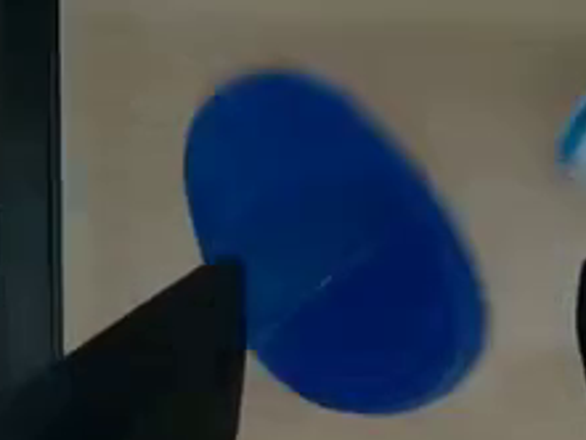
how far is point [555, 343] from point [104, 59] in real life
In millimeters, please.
141
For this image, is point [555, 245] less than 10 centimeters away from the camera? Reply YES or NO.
NO
